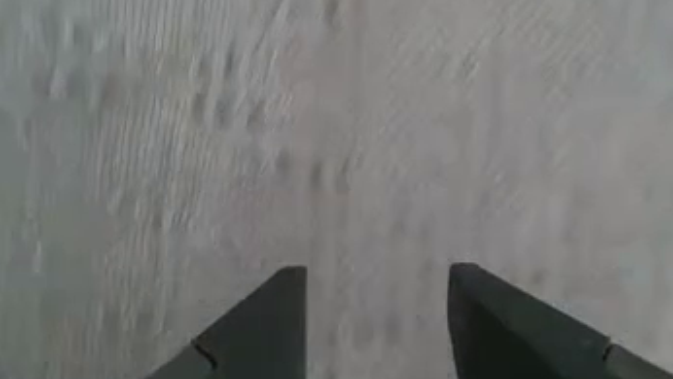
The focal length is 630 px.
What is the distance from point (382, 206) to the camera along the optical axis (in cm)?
13.2

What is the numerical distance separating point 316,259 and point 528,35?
6.6 cm

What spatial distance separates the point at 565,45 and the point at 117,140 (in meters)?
0.097

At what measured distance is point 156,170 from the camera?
125 mm

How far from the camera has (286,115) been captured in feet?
0.423

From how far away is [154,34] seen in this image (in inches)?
4.96

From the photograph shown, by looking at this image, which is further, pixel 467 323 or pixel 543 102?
pixel 543 102

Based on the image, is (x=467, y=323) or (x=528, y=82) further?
(x=528, y=82)

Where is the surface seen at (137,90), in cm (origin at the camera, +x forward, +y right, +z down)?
(12.5, -4.0, -2.0)

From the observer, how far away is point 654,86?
14.0cm

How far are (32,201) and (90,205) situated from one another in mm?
11

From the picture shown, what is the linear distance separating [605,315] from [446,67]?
6.3 cm

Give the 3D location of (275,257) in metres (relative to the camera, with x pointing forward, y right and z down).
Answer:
(0.128, -0.013, 0.014)

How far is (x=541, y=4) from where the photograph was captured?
0.137m

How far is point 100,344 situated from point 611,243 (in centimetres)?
10.8

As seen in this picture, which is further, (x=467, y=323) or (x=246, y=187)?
(x=246, y=187)

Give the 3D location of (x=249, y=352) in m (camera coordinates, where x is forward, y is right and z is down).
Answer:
(0.071, -0.010, 0.018)

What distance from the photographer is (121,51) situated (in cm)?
12.5

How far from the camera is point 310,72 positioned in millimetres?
130

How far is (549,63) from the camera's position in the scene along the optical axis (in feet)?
0.450

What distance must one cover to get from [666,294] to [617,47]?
5.5 cm
